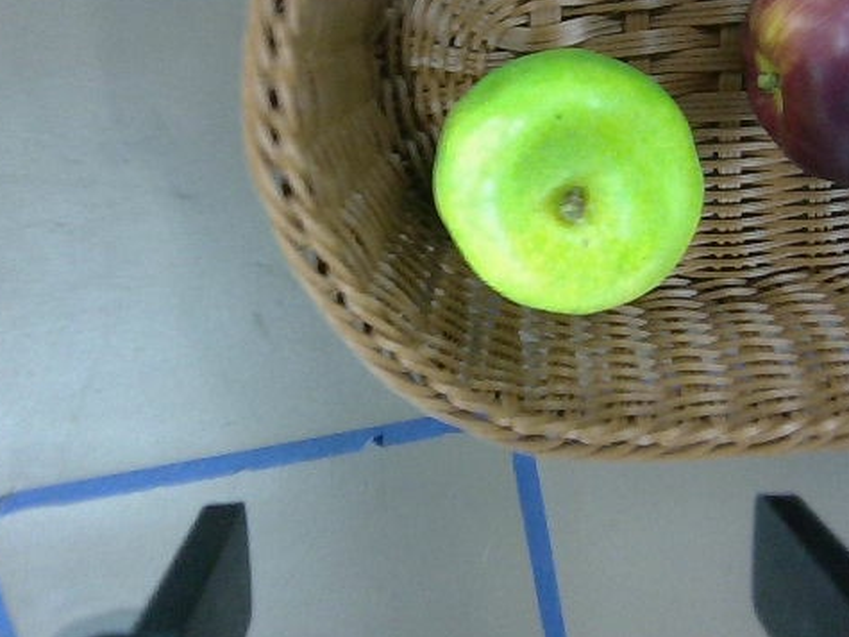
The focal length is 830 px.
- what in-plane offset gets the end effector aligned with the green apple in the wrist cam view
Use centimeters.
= 2.6 to the right; 6.3 up
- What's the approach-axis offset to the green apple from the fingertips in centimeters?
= 8.2
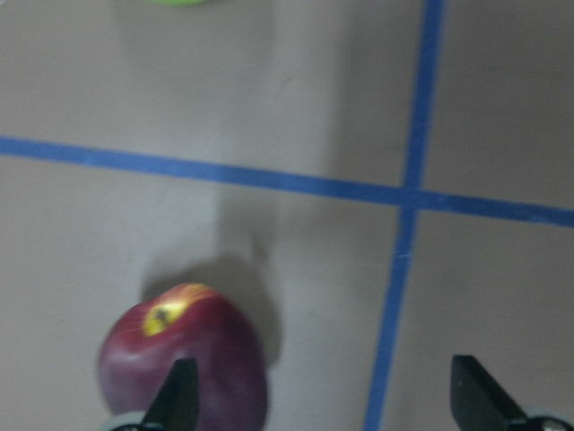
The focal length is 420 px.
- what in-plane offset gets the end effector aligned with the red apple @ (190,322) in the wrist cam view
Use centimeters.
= 5.6 to the left; 0.8 up
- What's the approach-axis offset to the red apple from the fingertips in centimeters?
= 2.5
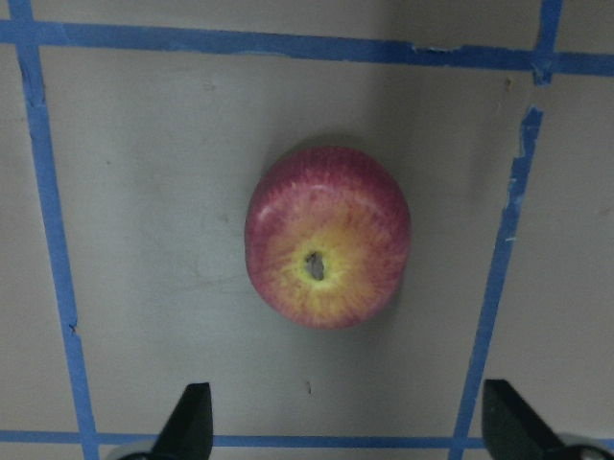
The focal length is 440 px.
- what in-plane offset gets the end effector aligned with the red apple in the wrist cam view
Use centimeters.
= 0.6 to the left; 5.8 up
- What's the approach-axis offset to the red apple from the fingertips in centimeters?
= 1.9
